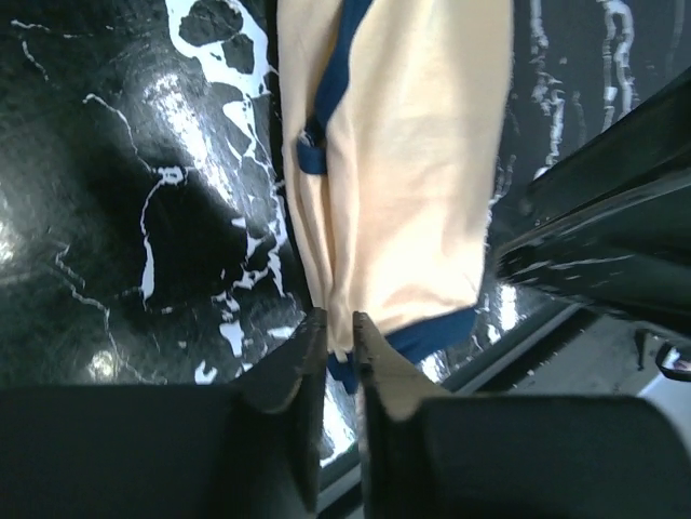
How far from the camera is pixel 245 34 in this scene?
0.394 feet

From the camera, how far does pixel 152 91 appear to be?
114mm

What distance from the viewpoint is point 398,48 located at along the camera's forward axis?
0.125m

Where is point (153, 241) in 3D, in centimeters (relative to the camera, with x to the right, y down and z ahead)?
(-5.9, -0.7, 12.7)

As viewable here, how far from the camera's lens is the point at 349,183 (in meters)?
0.128

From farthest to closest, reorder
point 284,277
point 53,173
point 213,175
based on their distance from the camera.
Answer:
point 284,277 → point 213,175 → point 53,173

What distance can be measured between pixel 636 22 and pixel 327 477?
0.267 metres

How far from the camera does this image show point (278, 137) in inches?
5.32

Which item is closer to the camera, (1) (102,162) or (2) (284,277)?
(1) (102,162)

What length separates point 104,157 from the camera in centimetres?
11.4

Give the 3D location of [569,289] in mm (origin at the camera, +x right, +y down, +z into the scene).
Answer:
(70, 8, 132)

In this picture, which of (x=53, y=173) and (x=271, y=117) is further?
(x=271, y=117)

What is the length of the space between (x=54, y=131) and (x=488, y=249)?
175 millimetres

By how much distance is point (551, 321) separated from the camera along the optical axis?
260mm

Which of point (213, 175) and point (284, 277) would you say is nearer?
point (213, 175)

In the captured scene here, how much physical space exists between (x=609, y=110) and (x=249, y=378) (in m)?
0.225

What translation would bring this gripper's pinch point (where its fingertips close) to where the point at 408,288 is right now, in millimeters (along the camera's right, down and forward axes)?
(25, -10, 9)

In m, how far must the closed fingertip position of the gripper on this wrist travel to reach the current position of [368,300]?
0.012

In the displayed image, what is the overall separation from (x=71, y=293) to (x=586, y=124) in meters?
0.232

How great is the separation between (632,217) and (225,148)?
0.385 ft

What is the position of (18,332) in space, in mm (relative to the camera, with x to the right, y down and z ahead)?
(-93, 19, 117)

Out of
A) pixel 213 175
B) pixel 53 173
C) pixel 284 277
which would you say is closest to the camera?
pixel 53 173

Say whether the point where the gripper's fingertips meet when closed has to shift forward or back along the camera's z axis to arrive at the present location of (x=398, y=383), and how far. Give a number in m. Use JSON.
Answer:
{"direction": "back", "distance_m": 0.067}

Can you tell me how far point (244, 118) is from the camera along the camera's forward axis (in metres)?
0.128

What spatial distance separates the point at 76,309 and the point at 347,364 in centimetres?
9.1

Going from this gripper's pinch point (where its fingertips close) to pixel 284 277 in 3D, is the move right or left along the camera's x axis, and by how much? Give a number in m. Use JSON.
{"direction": "left", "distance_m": 0.021}

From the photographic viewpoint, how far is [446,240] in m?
0.160
